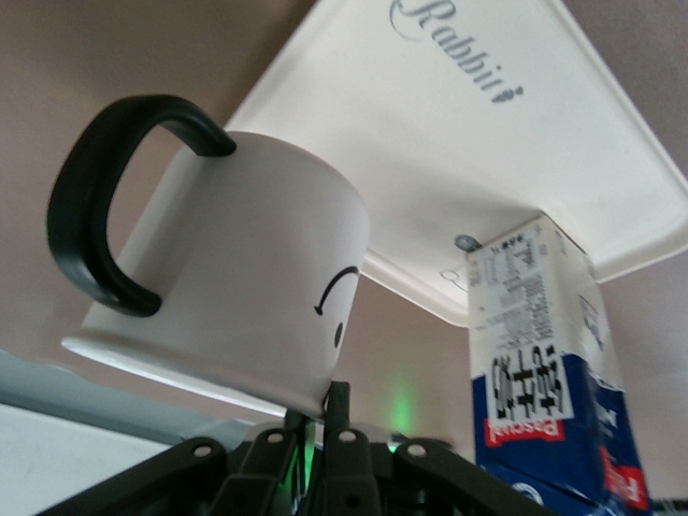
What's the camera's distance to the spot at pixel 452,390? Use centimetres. About 58.8 cm from the camera.
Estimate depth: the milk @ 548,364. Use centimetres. The milk @ 548,364 sits about 24.6 cm away.
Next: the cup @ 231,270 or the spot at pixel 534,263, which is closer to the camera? The nearer one is the cup @ 231,270.
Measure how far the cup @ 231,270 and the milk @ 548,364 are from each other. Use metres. Somewhere around 0.205 m.
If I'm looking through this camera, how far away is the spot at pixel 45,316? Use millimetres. I'd estimate 512 mm.
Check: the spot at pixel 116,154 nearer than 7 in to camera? yep
